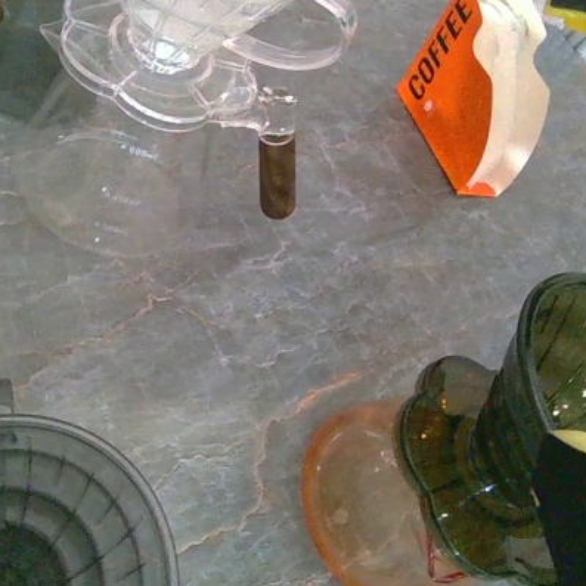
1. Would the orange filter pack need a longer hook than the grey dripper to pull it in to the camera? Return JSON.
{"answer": "yes"}
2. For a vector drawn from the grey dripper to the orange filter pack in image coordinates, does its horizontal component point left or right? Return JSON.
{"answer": "right"}
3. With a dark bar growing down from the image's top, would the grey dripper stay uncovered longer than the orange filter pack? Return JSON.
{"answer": "yes"}
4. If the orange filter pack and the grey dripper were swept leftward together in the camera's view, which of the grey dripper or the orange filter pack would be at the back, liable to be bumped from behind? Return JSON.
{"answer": "the orange filter pack"}
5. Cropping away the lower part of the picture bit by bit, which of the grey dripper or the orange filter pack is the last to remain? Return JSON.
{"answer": "the orange filter pack"}
